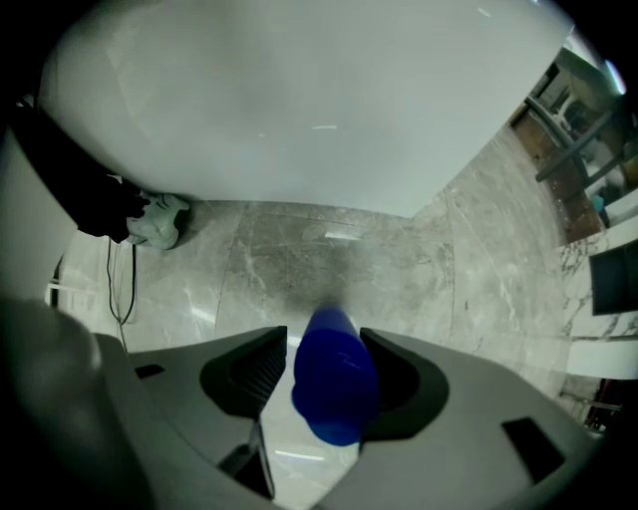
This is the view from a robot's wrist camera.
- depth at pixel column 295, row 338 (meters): 0.198
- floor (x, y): column 420, row 260
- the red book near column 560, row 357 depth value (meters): no red book in this image
